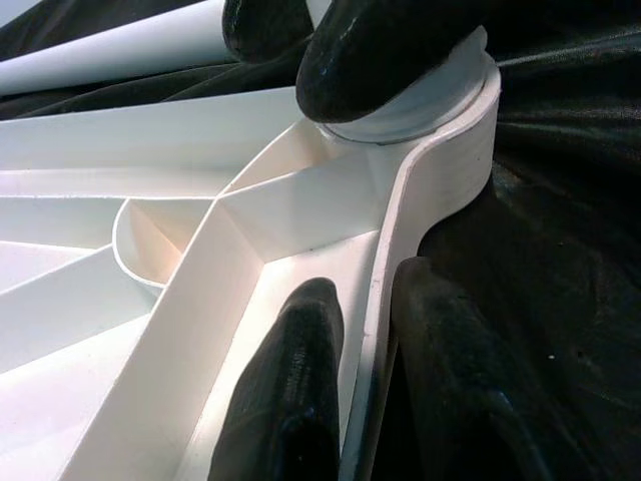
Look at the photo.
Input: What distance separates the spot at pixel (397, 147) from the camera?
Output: 10.9 cm
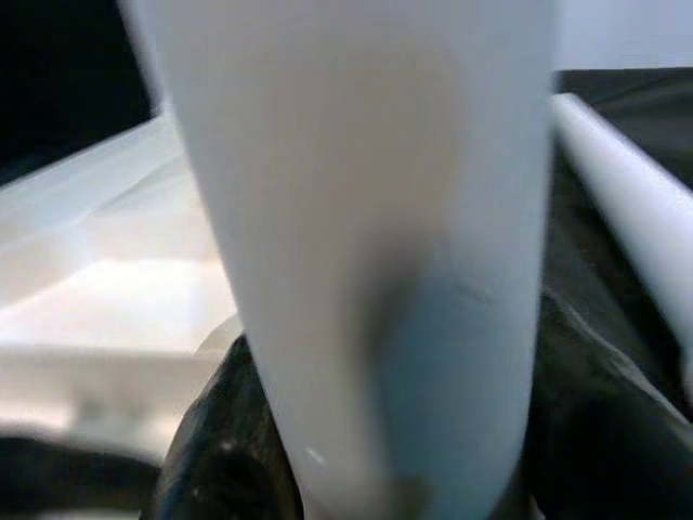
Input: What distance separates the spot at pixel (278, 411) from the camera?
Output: 5.8 cm
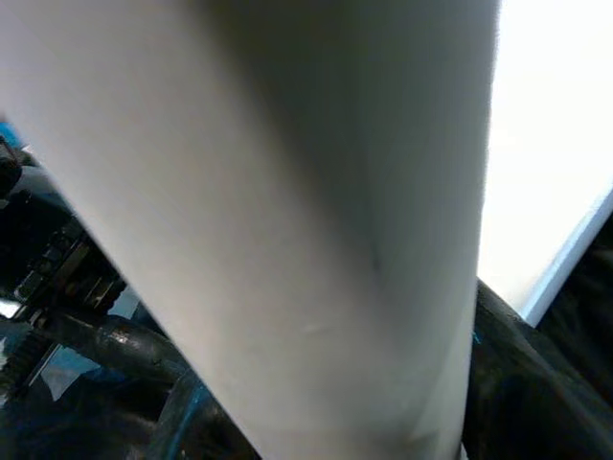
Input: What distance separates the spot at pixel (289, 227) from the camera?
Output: 4.5 cm
